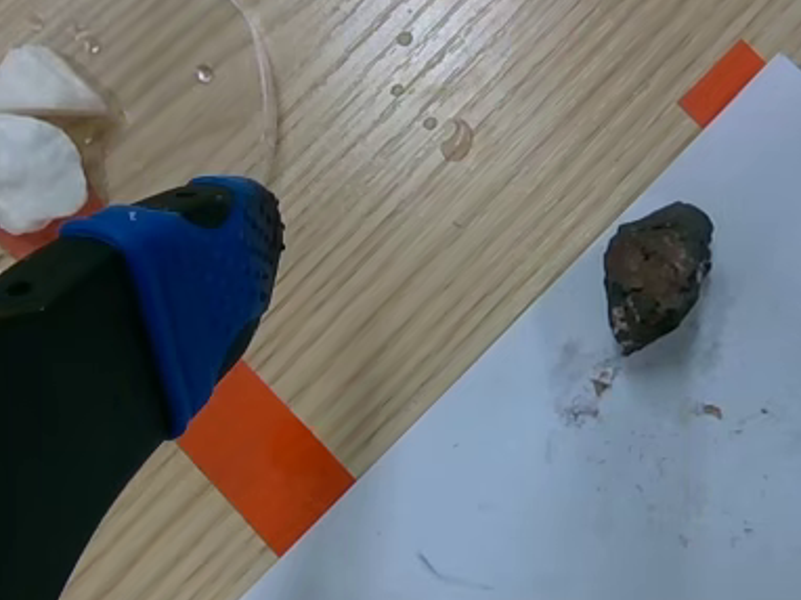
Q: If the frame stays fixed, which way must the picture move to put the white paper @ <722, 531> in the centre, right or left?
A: Left
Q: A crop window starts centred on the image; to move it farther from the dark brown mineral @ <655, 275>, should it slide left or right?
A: Left
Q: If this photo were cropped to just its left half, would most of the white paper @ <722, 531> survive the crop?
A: No
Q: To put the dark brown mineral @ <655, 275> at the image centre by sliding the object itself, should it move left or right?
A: Left
